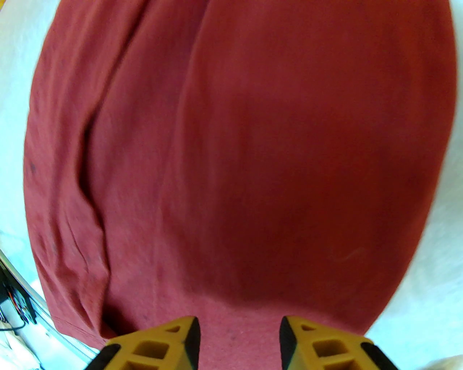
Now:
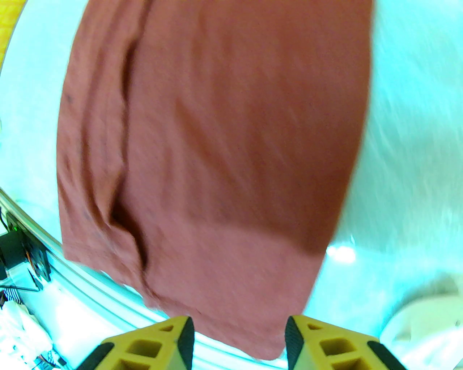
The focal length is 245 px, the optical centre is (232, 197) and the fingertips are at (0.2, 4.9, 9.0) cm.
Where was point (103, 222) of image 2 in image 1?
[90, 320]
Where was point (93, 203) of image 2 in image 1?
[79, 300]
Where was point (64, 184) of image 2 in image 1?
[43, 265]
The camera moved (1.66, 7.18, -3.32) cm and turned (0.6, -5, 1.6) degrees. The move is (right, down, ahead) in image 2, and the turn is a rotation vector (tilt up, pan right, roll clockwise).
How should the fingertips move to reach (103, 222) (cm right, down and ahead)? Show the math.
In image 1: (90, 320)
Lens distortion: too large to triangulate
Estimated depth ~ 18.6 cm
Right of the camera ~ -11.0 cm
Down from the camera ~ 2.1 cm
Offset = (right, down, depth) - fingertips = (-11.0, 2.1, 18.6) - (0.2, 4.9, 9.0) = (-11.2, -2.8, 9.6) cm
If I closed now, would that point be between the fingertips? no
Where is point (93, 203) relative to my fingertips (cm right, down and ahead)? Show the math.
In image 1: (79, 300)
Lens distortion: too large to triangulate
Estimated depth ~ 18.6 cm
Right of the camera ~ -12.1 cm
Down from the camera ~ 0.6 cm
Offset = (right, down, depth) - fingertips = (-12.1, 0.6, 18.6) - (0.2, 4.9, 9.0) = (-12.3, -4.3, 9.6) cm
If I closed now, would that point be between the fingertips? no
